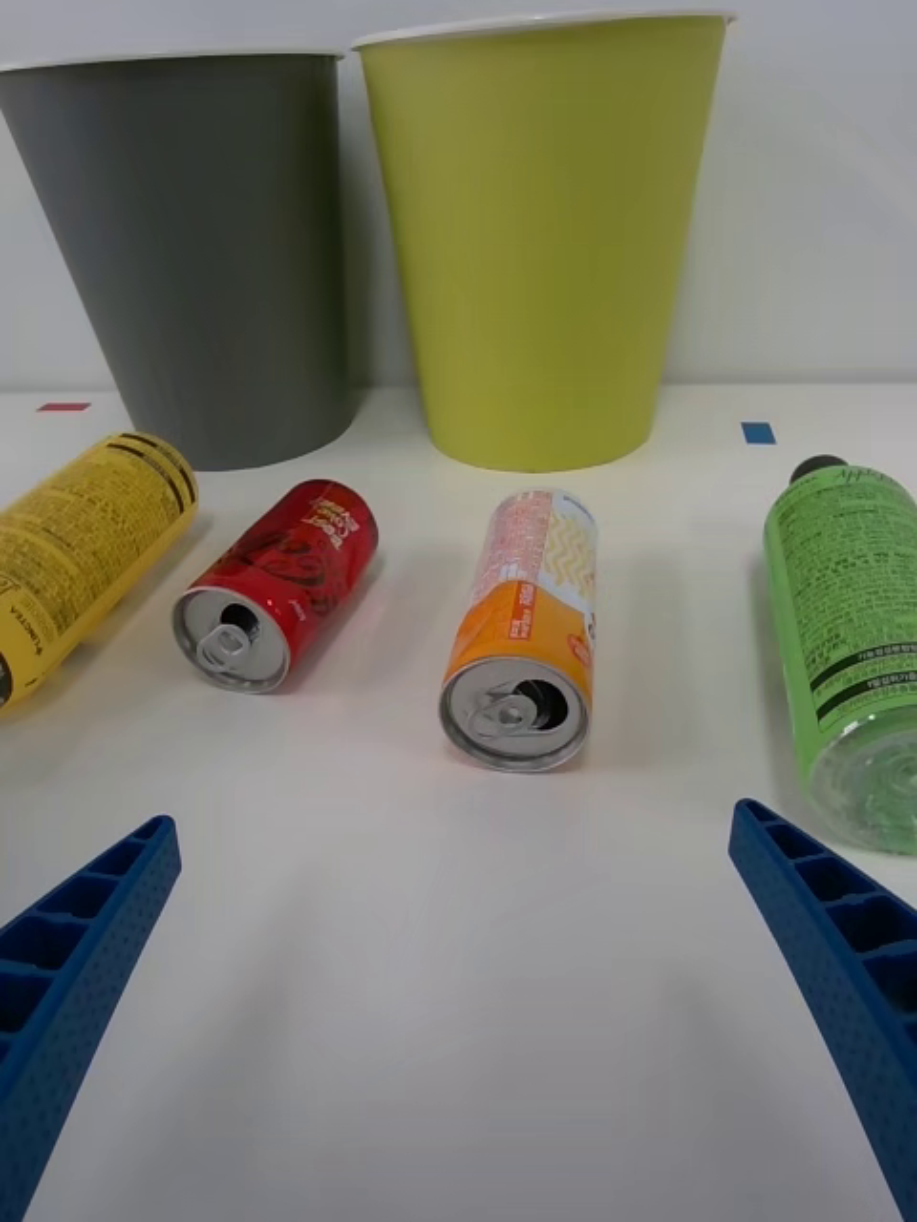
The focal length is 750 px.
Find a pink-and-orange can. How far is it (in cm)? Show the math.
Pixel: (526, 632)
Opposite edges: (463, 617), (593, 643)
Apparent size = sqrt((593 - 463)**2 + (643 - 617)**2) = 133 px
Actual size ~ 4.8 cm
Depth = focal length * actual size / apparent size = 750 * 4.8 / 133 = 27.1 cm
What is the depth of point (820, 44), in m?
0.46
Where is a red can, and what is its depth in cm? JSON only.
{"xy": [283, 581], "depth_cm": 30.5}
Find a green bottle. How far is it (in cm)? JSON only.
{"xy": [851, 648], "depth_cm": 22.8}
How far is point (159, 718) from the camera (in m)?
0.31
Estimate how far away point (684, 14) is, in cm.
33.5
